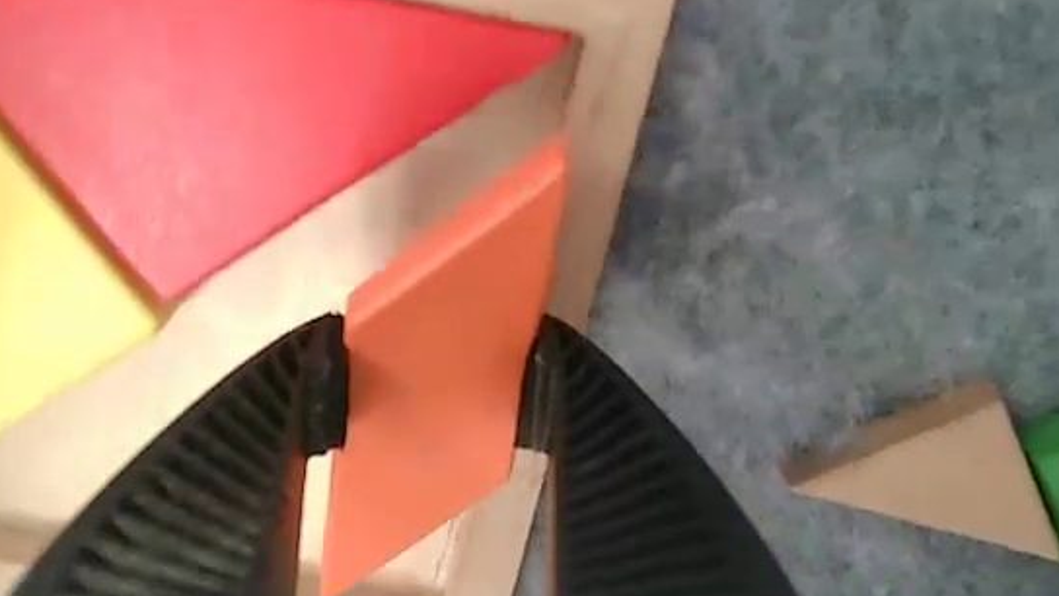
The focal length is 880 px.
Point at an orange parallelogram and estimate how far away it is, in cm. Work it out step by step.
Location: (438, 355)
Opposite edges: (346, 347), (521, 382)
Size in the image = sqrt((521 - 346)**2 + (382 - 347)**2) = 178 px
True size ~ 2.3 cm
Depth = focal length * true size / size in the image = 880 * 2.3 / 178 = 11.4 cm
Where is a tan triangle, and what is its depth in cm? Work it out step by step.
Location: (945, 472)
Opposite edges: (920, 524), (954, 390)
Size in the image = sqrt((954 - 920)**2 + (524 - 390)**2) = 138 px
True size ~ 2.3 cm
Depth = focal length * true size / size in the image = 880 * 2.3 / 138 = 14.7 cm
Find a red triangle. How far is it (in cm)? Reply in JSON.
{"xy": [197, 92], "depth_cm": 11.9}
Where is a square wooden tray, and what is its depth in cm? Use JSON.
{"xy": [623, 113], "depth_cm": 12.0}
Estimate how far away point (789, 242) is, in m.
0.135
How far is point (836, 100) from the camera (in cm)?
12.7
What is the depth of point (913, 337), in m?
0.140
